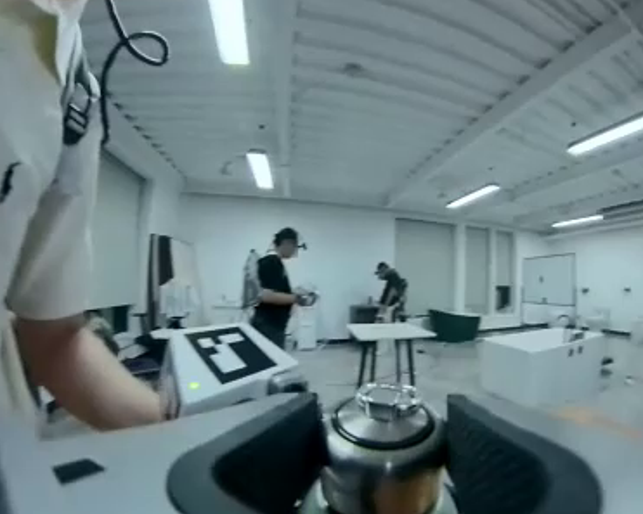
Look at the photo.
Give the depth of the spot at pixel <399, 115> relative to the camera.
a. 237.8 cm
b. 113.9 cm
a

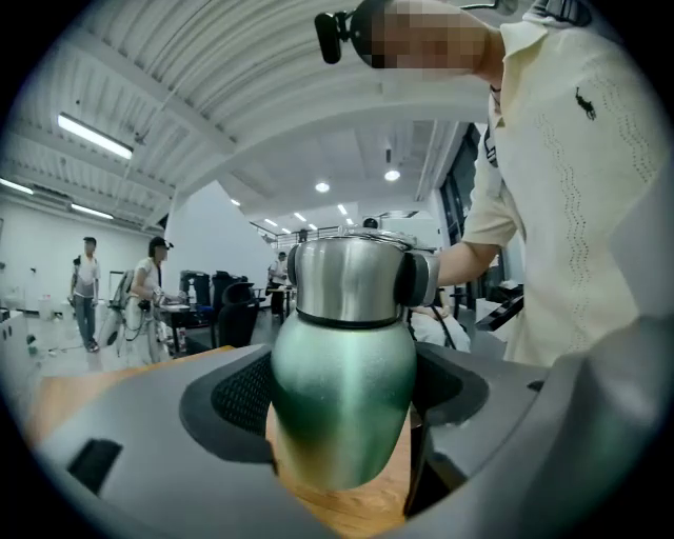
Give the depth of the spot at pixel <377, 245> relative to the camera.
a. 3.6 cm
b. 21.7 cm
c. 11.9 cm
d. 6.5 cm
d

